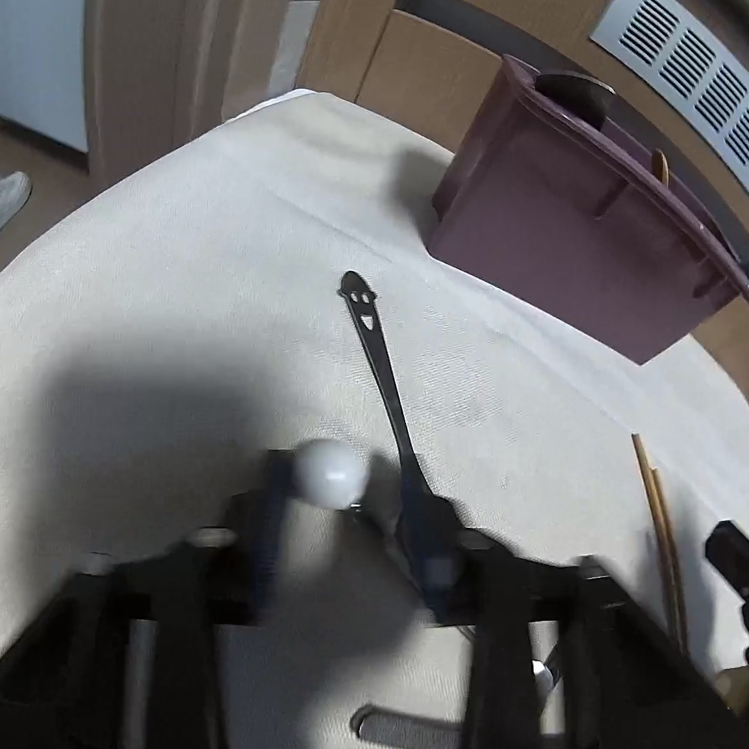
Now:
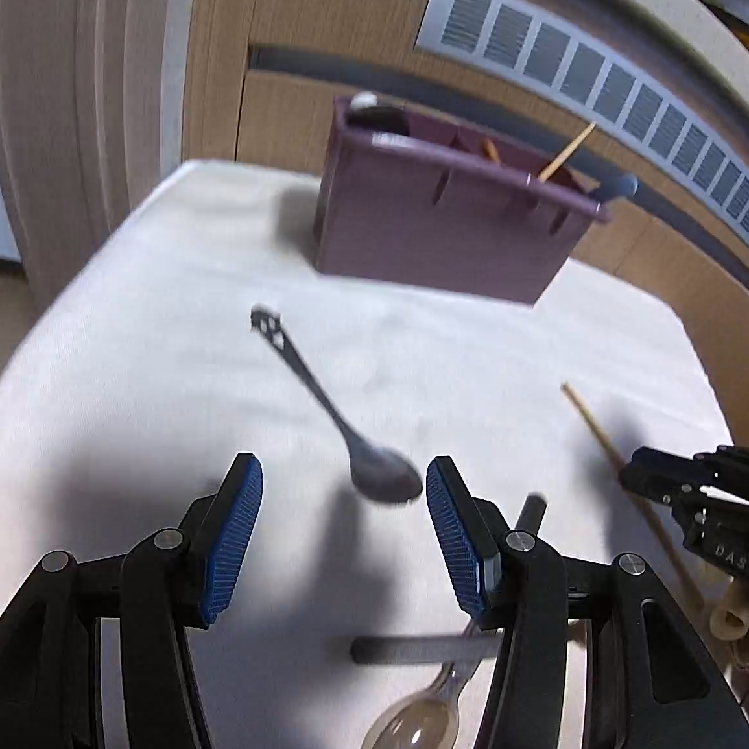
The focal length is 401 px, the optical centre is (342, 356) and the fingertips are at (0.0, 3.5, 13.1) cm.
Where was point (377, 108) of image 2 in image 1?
[573, 79]
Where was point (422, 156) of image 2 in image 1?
[603, 156]
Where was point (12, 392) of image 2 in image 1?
[31, 275]
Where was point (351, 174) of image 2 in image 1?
[513, 147]
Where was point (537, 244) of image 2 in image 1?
[677, 302]
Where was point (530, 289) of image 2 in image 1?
[648, 347]
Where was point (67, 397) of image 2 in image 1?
[91, 300]
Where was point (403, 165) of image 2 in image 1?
[577, 158]
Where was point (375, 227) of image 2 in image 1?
[519, 219]
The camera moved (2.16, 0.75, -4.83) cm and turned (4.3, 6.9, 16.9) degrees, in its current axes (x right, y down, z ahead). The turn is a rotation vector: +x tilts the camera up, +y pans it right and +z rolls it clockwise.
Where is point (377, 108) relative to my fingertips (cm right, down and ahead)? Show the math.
In image 1: (573, 79)
Lens distortion: too large to triangulate
Estimated depth ≈ 17.0 cm
Right of the camera ≈ 1.7 cm
Down from the camera ≈ -12.3 cm
From the fingertips = (right, down, depth) - fingertips = (1.7, -12.3, 17.0) - (0.0, 3.5, 13.1) = (1.7, -15.8, 3.9) cm
Between the fingers? no
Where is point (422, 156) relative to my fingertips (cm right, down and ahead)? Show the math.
In image 1: (603, 156)
Lens distortion: too large to triangulate
Estimated depth ≈ 18.5 cm
Right of the camera ≈ 4.1 cm
Down from the camera ≈ -10.3 cm
From the fingertips = (right, down, depth) - fingertips = (4.1, -10.3, 18.5) - (0.0, 3.5, 13.1) = (4.1, -13.8, 5.4) cm
Between the fingers? no
